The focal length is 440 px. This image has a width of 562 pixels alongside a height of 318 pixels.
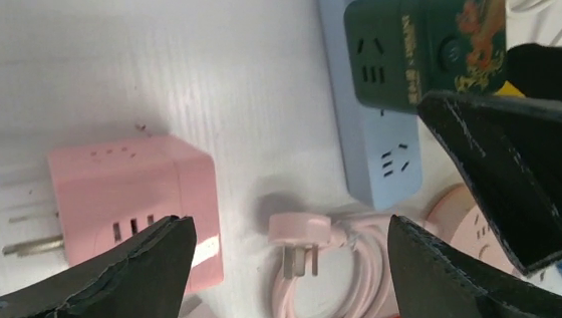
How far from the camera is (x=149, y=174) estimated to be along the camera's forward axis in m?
0.164

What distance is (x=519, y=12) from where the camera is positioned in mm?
328

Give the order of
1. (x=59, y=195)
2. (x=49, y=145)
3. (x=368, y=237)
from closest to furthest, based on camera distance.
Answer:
(x=59, y=195) → (x=49, y=145) → (x=368, y=237)

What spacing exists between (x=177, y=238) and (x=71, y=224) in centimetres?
4.5

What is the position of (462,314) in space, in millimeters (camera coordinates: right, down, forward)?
(35, 30, 84)

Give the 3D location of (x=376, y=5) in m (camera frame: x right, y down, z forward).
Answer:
(0.044, -0.071, 0.202)

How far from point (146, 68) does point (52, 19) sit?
0.042 m

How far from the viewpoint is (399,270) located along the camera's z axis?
13.2 centimetres

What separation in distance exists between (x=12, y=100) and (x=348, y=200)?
19.6 cm

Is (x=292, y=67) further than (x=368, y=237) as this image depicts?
No

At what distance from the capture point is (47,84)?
193mm

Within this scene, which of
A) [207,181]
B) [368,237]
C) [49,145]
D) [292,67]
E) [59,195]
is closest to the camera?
[59,195]

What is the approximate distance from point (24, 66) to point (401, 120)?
19.7 cm

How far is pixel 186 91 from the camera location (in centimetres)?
22.3

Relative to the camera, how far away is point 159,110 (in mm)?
219

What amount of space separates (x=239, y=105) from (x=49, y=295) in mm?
168

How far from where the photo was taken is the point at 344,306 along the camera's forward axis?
0.315m

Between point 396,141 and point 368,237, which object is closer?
point 396,141

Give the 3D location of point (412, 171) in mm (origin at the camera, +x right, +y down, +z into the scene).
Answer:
(84, 7, 279)

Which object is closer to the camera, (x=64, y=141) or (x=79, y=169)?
(x=79, y=169)

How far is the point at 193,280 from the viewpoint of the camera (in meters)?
0.183

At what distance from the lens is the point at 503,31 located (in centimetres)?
20.3

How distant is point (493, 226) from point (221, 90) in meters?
0.144
